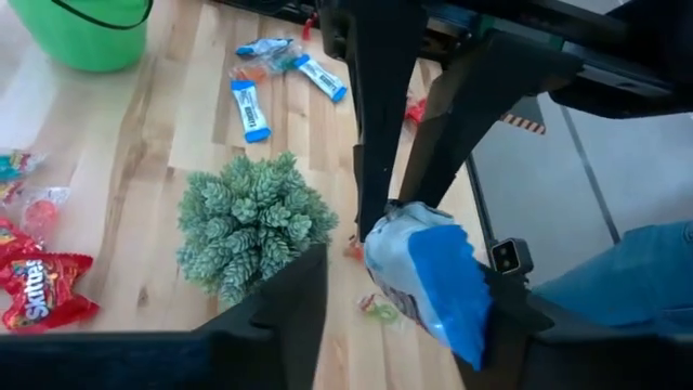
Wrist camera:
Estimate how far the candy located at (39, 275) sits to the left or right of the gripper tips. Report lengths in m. left by 0.281
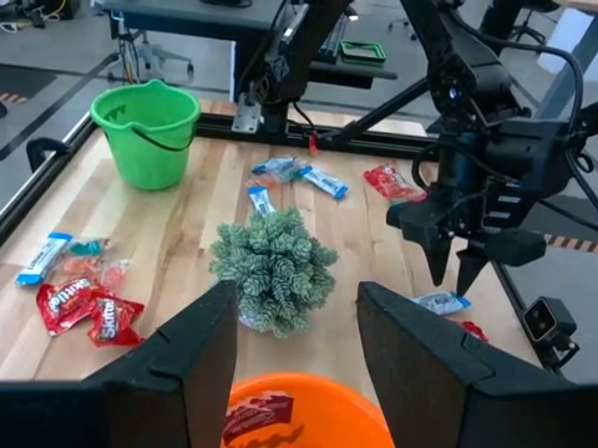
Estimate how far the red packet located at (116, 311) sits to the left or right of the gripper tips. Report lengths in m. left by 0.180
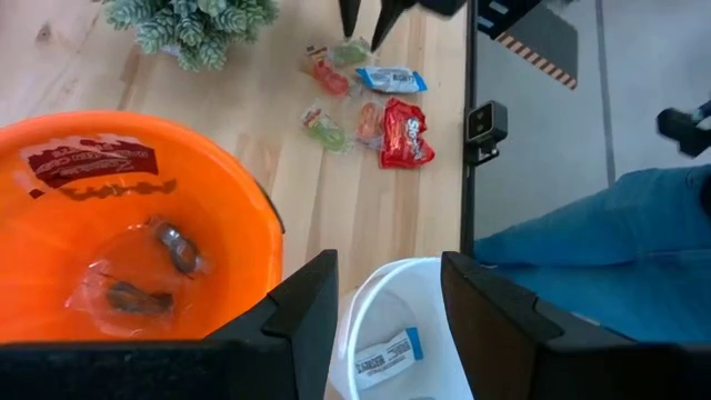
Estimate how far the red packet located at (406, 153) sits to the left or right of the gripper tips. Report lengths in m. right by 0.043
